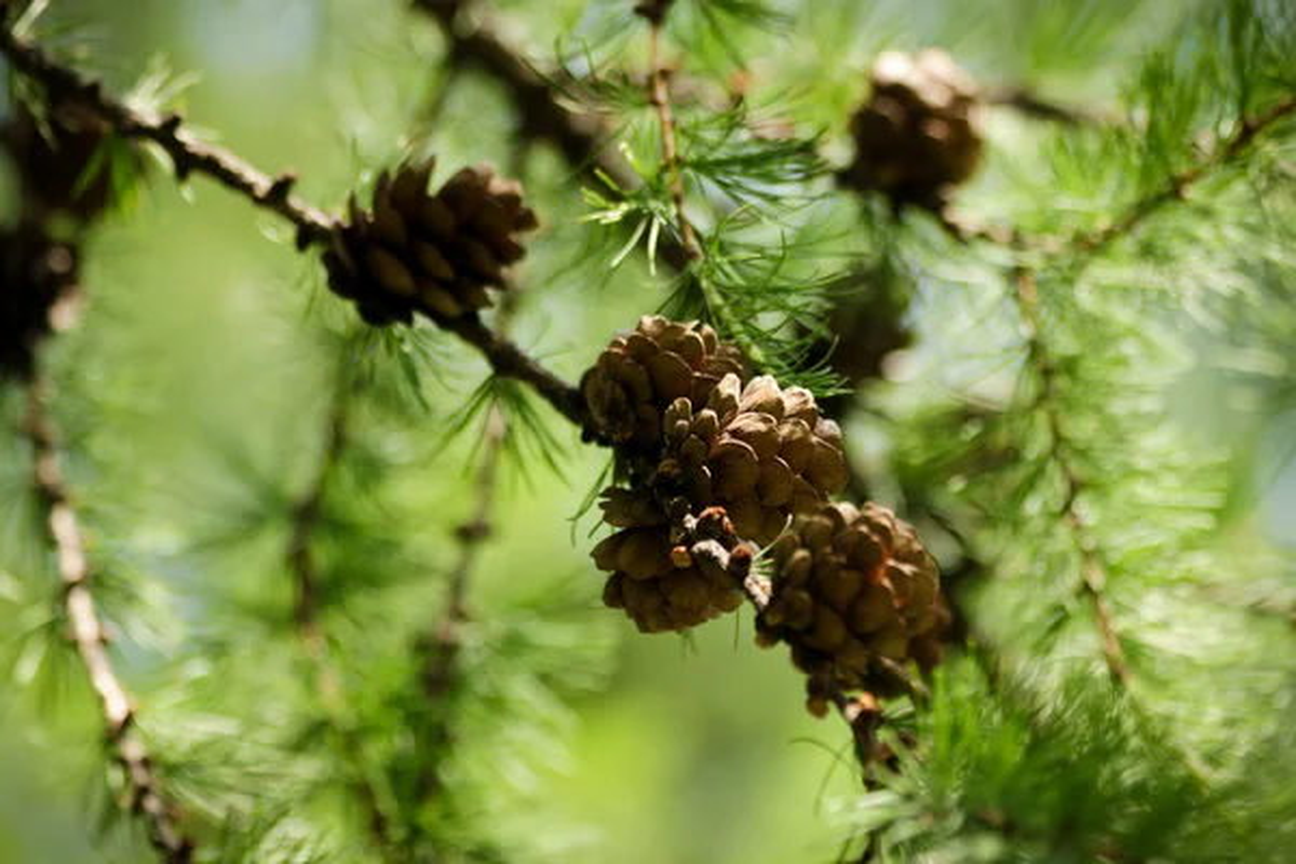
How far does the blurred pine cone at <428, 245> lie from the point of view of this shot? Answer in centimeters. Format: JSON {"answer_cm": 25.8}
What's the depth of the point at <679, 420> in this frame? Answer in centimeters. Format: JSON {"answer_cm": 23.4}
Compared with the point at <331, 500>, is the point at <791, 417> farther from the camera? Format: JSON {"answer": false}
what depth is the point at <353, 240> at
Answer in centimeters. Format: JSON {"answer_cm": 26.3}
